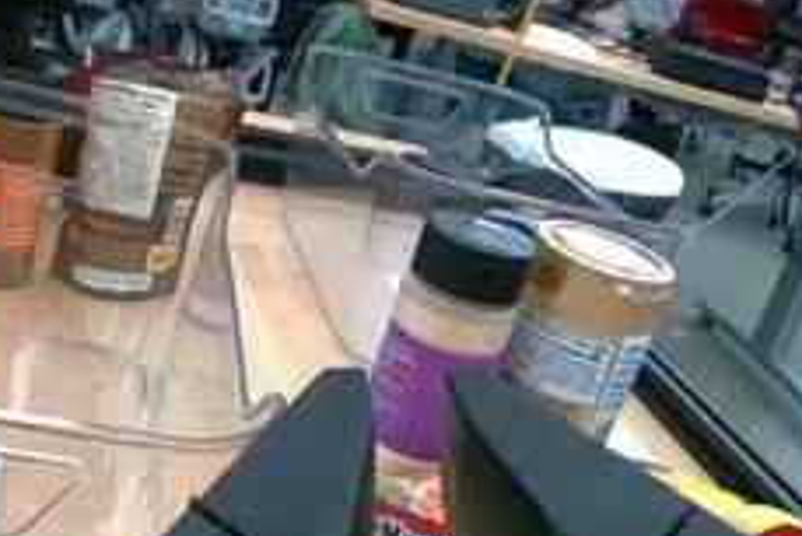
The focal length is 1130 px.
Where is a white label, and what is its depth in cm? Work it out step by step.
Position in the image: (134, 110)
Endpoints: (116, 211), (136, 86)
Apparent size = sqrt((136 - 116)^2 + (211 - 86)^2) = 127 px
Actual size: about 6.0 cm
Distance = focal length * actual size / apparent size = 1130 * 6.0 / 127 = 53.4 cm
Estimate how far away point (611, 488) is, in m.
0.077
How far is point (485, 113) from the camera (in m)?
0.701
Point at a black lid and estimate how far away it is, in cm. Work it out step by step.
Position in the image: (478, 250)
Endpoints: (417, 244), (529, 272)
Apparent size = sqrt((529 - 417)^2 + (272 - 244)^2) = 115 px
Actual size: about 4.3 cm
Distance = focal length * actual size / apparent size = 1130 * 4.3 / 115 = 42.3 cm
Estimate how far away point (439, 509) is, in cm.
39.2
